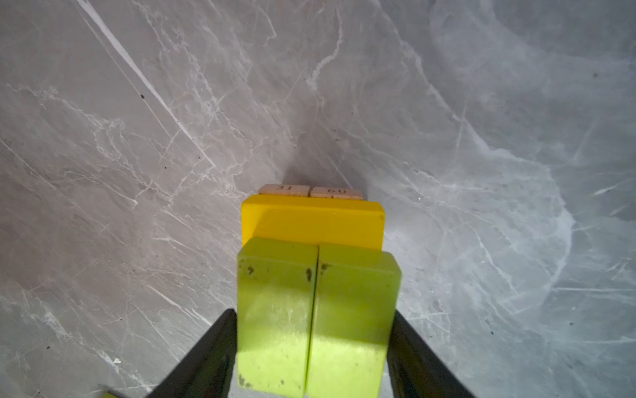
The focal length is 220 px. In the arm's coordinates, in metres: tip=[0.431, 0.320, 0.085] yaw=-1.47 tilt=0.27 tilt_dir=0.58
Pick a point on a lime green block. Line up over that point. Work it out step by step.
Lime green block: at (358, 274)
Going straight down, the gripper lands at: (308, 320)
Gap right in the picture ≈ 0.019 m
Gap up in the picture ≈ 0.026 m
Picture right, in the arm's axes = (cos(yaw), sin(yaw)) = (cos(-1.47), sin(-1.47)) = (0.101, -0.995)
Picture up, in the arm's axes = (-sin(yaw), cos(yaw)) = (0.995, 0.101)
Move = gap right × picture right + gap up × picture up = 0.019 × (0.101, -0.995) + 0.026 × (0.995, 0.101) = (0.028, -0.016) m
Goal = tip + move = (0.431, 0.320) + (0.028, -0.016) = (0.459, 0.304) m
Length of the move = √(0.028² + (-0.016)²) = 0.032 m
Lined up before the move (within 0.02 m)? 0.032 ≥ 0.02, so no
